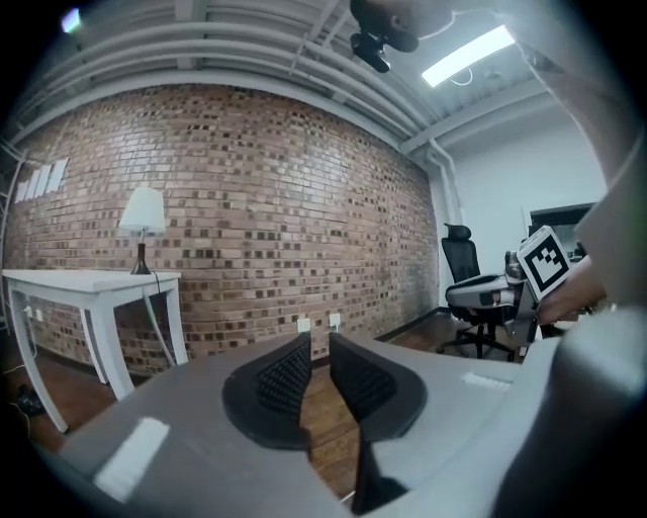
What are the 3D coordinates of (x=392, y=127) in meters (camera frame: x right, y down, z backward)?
(0.990, -1.844, -1.642)

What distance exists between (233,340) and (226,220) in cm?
72.6

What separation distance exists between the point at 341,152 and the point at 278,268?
46.90 inches

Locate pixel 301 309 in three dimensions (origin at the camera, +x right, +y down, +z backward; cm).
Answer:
(-14.1, 34.5, -100.1)

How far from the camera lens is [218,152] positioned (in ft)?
2.529

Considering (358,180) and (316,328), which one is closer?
(316,328)

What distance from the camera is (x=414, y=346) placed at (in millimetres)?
1201

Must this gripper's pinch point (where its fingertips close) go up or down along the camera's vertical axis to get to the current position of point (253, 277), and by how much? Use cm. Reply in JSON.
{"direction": "down", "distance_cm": 6.3}

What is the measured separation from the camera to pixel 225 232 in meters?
0.802

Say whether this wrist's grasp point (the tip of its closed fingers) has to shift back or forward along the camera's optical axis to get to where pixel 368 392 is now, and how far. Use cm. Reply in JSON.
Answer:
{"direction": "back", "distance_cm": 4.9}

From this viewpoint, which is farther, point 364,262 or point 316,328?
point 364,262

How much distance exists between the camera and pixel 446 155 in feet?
4.976

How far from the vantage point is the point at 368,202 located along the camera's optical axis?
136.0 centimetres

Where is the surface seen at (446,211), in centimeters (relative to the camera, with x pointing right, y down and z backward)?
(200.2, -75.5, -201.0)

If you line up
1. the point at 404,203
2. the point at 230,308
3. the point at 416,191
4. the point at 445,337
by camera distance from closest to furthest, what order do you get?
1. the point at 230,308
2. the point at 445,337
3. the point at 404,203
4. the point at 416,191

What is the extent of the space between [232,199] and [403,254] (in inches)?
66.30

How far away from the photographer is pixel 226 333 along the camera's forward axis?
30.12 inches

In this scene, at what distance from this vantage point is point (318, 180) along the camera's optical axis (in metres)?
1.119

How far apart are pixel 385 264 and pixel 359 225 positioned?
0.480 metres

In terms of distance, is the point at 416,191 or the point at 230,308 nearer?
the point at 230,308

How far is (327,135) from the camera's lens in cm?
118.9

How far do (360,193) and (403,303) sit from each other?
125.7cm

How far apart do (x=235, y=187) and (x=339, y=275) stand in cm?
94.9

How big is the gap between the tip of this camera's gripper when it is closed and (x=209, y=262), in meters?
0.914

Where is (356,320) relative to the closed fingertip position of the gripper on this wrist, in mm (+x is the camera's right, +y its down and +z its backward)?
(278, 470, -1111)

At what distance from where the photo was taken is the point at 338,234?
1176mm

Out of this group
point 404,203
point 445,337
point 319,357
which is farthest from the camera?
point 404,203
